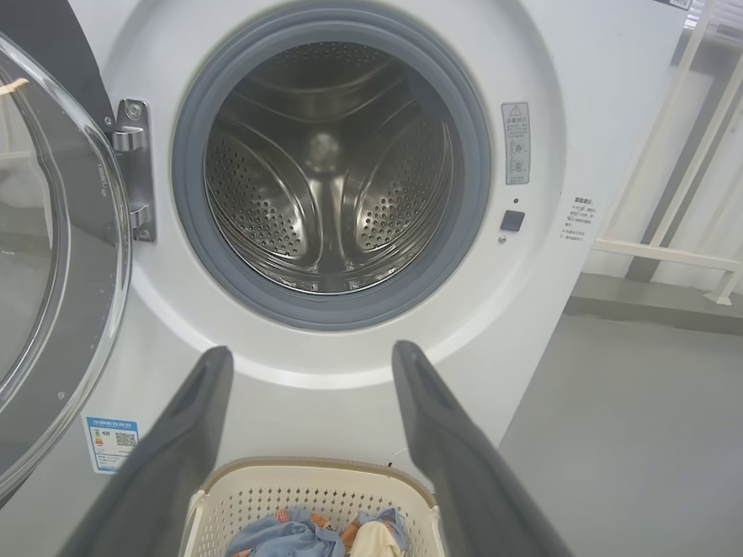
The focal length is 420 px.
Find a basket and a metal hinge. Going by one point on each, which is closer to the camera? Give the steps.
Basket: at (254, 486), depth ≈ 53.4 cm
Metal hinge: at (131, 144), depth ≈ 38.5 cm
Comparison: 38.5 < 53.4
Closer to the camera: metal hinge
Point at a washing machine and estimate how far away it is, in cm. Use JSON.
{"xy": [82, 177], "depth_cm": 26.9}
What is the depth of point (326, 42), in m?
0.387
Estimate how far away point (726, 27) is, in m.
1.126
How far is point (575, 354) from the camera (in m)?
1.167
